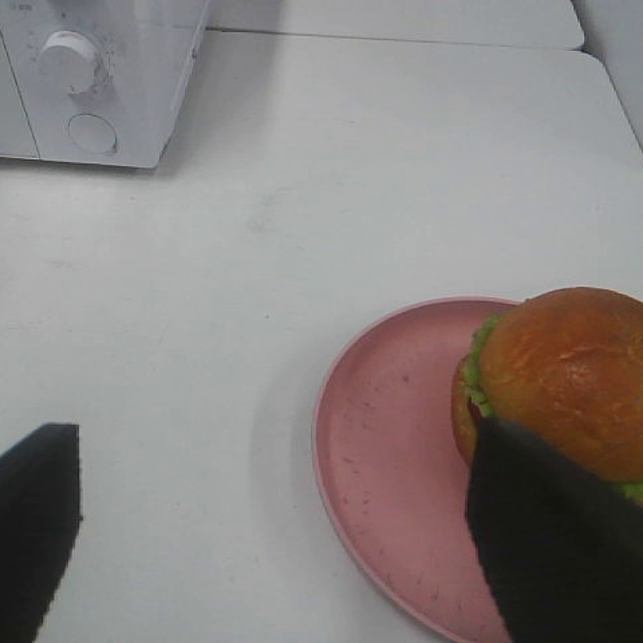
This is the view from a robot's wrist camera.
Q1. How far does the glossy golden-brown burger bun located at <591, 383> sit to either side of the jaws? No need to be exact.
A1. 14 centimetres to the right

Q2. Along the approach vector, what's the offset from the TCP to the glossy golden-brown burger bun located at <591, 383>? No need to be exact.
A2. 16 centimetres

